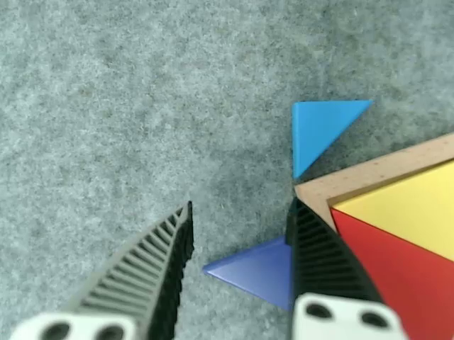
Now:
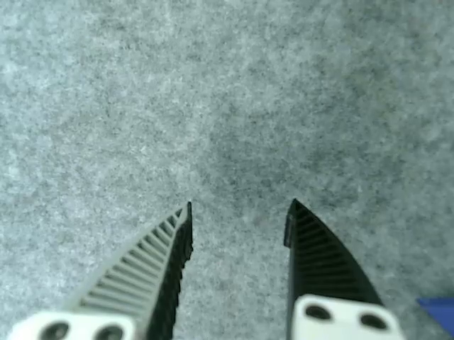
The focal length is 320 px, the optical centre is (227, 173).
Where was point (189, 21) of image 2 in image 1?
out of view
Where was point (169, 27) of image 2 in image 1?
out of view
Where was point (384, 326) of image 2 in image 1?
on the gripper
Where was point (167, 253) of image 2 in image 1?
on the gripper
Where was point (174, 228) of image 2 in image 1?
on the gripper
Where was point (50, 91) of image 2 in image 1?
out of view
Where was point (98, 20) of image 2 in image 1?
out of view
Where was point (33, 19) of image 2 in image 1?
out of view
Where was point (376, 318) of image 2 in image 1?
on the gripper
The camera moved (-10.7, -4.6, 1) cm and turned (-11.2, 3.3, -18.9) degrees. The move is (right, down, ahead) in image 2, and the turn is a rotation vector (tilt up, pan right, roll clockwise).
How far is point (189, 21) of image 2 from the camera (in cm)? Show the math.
In image 1: out of view, so can't triangulate
Depth ≈ 12.1 cm
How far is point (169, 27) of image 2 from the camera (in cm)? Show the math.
In image 1: out of view, so can't triangulate
Depth ≈ 12.2 cm
